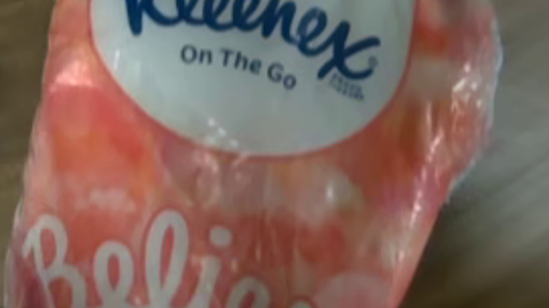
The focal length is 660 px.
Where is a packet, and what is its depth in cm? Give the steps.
Location: (264, 110)
Opposite edges: (25, 172), (421, 245)
Apparent span = √((421 - 25)² + (245 - 172)²) = 403 px
Real span ≈ 4.8 cm
Distance from the camera = focal length · real span / apparent span = 660 · 4.8 / 403 = 7.9 cm
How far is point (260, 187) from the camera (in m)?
0.075
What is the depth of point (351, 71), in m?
0.075
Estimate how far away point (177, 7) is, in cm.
7.7
